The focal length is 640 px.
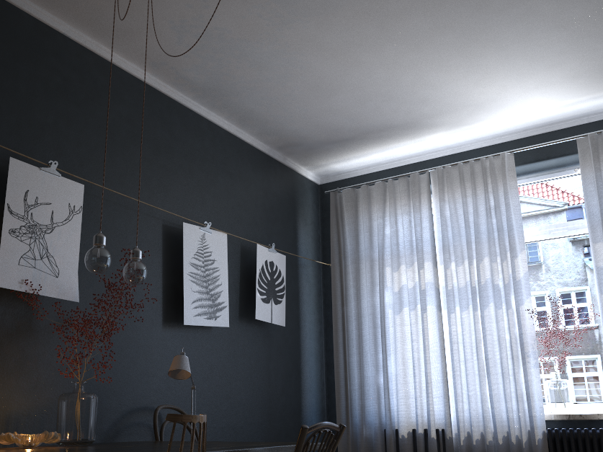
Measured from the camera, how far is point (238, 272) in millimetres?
4675

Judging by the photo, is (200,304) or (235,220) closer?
(200,304)

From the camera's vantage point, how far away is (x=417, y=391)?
16.1ft

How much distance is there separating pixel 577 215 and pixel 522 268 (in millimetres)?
696

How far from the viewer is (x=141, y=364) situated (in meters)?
3.69

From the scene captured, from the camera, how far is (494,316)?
4743 mm

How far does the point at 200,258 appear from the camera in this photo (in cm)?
418

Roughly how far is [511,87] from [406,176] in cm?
122

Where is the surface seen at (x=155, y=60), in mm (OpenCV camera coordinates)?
(-915, -1036, 3990)

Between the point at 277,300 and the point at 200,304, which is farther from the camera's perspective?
the point at 277,300

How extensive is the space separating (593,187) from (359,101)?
1766mm

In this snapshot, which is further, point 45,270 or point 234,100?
point 234,100

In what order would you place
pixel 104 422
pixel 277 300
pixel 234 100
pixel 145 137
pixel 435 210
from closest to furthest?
1. pixel 104 422
2. pixel 145 137
3. pixel 234 100
4. pixel 277 300
5. pixel 435 210

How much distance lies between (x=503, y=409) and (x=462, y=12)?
2.71m

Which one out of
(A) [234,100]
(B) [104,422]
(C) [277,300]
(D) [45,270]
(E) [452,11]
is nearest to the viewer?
(D) [45,270]

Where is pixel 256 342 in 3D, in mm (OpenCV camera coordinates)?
(-333, 870, 4733)

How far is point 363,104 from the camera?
4.63 meters

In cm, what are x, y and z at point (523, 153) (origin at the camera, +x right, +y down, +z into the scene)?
(174, -57, 510)

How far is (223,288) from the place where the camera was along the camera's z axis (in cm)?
434

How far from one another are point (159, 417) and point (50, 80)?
2020 mm

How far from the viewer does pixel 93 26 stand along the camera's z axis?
11.9 ft

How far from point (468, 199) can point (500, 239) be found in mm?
438

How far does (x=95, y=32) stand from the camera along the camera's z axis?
3.69 metres
